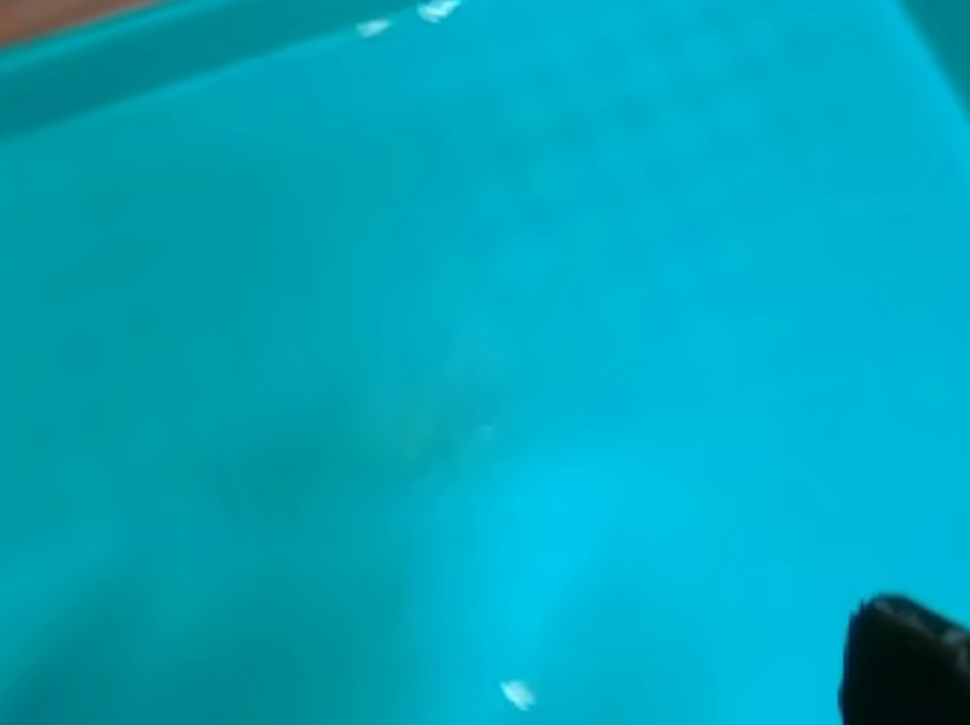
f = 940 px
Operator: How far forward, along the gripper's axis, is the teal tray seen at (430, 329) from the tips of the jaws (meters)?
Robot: 0.13 meters
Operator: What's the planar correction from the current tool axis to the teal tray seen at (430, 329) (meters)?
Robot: 0.01 meters right / 0.03 meters down
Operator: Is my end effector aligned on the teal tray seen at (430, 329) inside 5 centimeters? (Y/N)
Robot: Y
